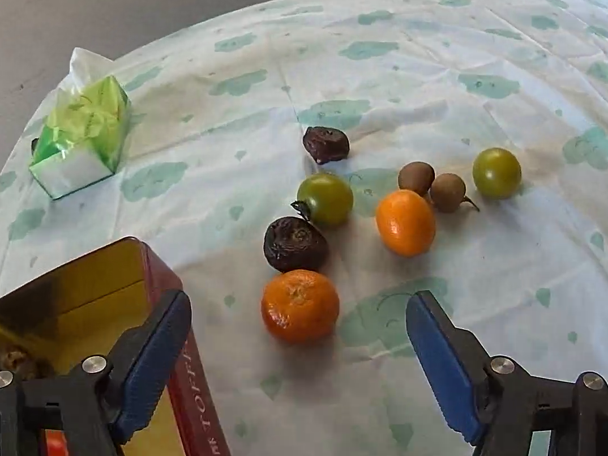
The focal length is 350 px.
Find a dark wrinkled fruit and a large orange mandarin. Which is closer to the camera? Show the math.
Dark wrinkled fruit: at (294, 245), depth ≈ 20.2 cm
Large orange mandarin: at (300, 303), depth ≈ 17.2 cm
Depths: 17.2 < 20.2
Answer: large orange mandarin
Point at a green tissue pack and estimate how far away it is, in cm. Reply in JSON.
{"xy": [80, 143], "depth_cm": 29.0}
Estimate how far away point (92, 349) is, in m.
0.204
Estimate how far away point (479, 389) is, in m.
0.063
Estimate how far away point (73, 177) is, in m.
0.309
